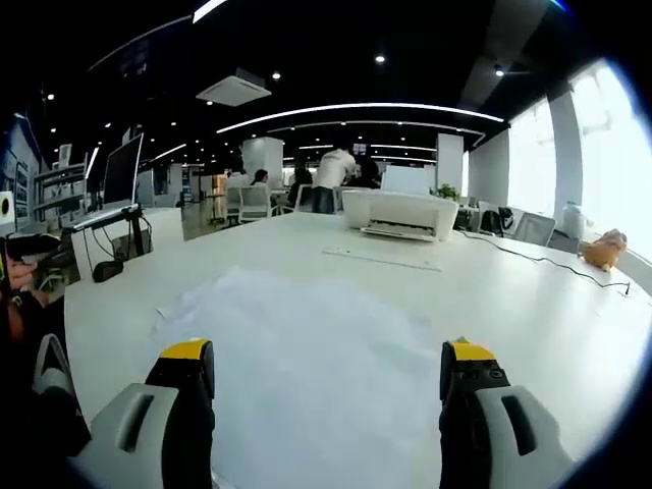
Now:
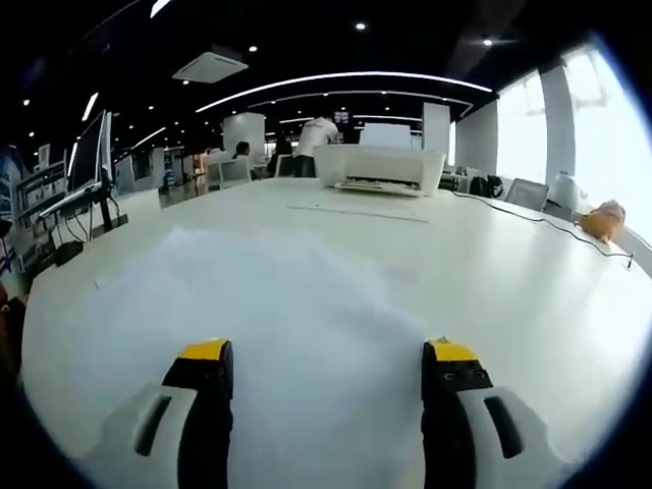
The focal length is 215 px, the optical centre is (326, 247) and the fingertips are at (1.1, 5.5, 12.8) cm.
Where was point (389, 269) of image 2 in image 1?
[413, 316]
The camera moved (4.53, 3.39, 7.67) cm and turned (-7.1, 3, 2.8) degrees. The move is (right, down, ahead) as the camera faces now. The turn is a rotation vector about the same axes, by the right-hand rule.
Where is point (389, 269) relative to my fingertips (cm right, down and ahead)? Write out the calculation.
In image 1: (413, 316)
Lens distortion: too large to triangulate
Depth by eye ~ 20.7 cm
Right of the camera ~ 6.3 cm
Down from the camera ~ 2.2 cm
From the fingertips = (right, down, depth) - fingertips = (6.3, 2.2, 20.7) - (1.1, 5.5, 12.8) = (5.2, -3.3, 7.9) cm
Between the fingers? no
